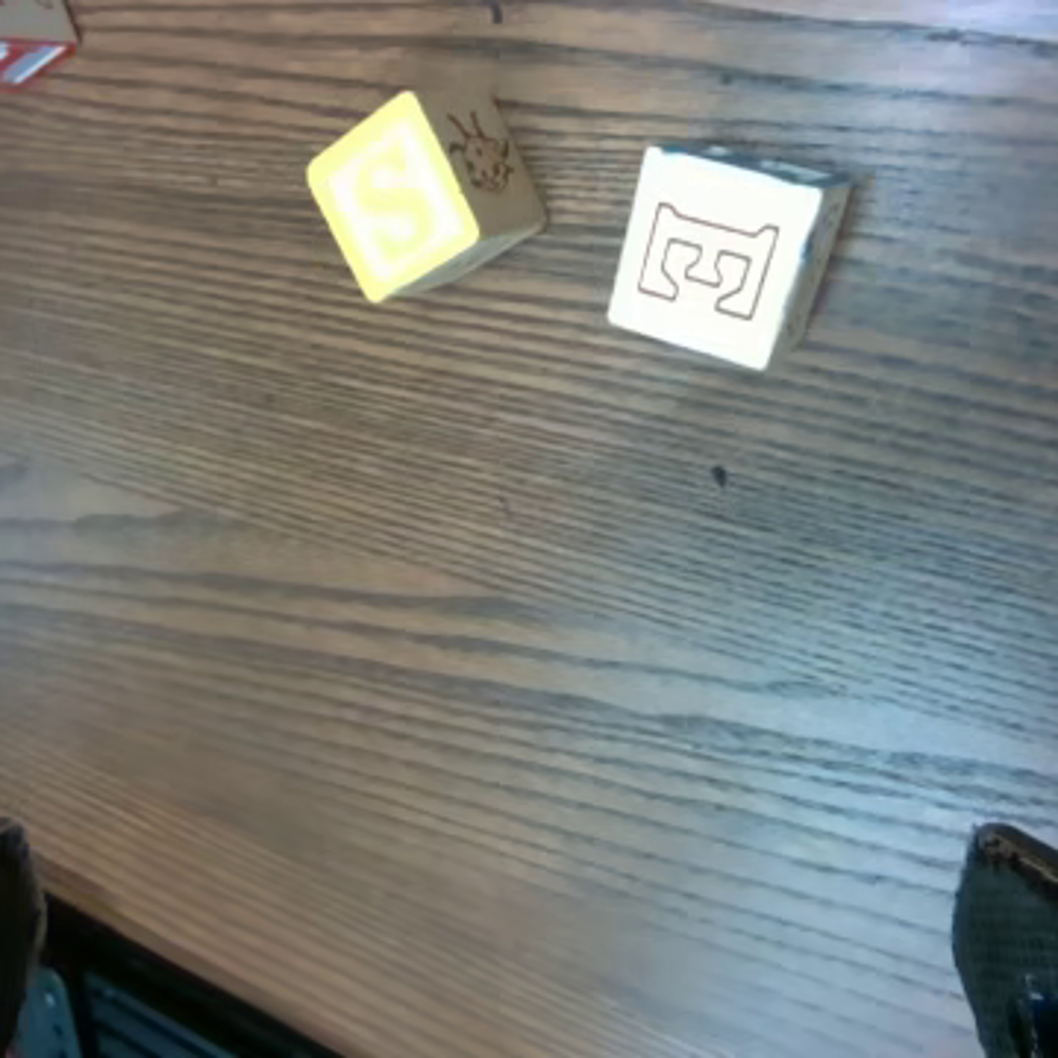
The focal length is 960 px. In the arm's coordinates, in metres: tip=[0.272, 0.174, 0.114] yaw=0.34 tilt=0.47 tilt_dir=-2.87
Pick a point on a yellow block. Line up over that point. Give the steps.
Yellow block: at (386, 186)
Spot straight below the gripper: (763, 489)
Gap right in the picture ≈ -0.069 m
Gap up in the picture ≈ 0.059 m
Picture right, in the arm's axes = (cos(yaw), sin(yaw)) = (cos(0.34), sin(0.34)) = (0.943, 0.333)
Picture up, in the arm's axes = (-sin(yaw), cos(yaw)) = (-0.333, 0.943)
Move = gap right * picture right + gap up * picture up = -0.069 * (0.943, 0.333) + 0.059 * (-0.333, 0.943) = (-0.085, 0.033) m
New position = tip + move = (0.272, 0.174) + (-0.085, 0.033) = (0.187, 0.207) m
Length of the move = sqrt((-0.085)^2 + 0.033^2) = 0.091 m
Lined up before the move (within 0.02 m)? 0.091 >= 0.02, so no
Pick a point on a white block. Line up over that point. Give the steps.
White block: at (730, 233)
Spot straight below the gripper: (763, 489)
Gap right in the picture ≈ -0.004 m
Gap up in the picture ≈ 0.054 m
Picture right, in the arm's axes = (cos(yaw), sin(yaw)) = (cos(0.34), sin(0.34)) = (0.943, 0.333)
Picture up, in the arm's axes = (-sin(yaw), cos(yaw)) = (-0.333, 0.943)
Move = gap right * picture right + gap up * picture up = -0.004 * (0.943, 0.333) + 0.054 * (-0.333, 0.943) = (-0.022, 0.050) m
New position = tip + move = (0.272, 0.174) + (-0.022, 0.050) = (0.250, 0.224) m
Length of the move = sqrt((-0.022)^2 + 0.050^2) = 0.055 m
Lined up before the move (within 0.02 m)? 0.055 >= 0.02, so no
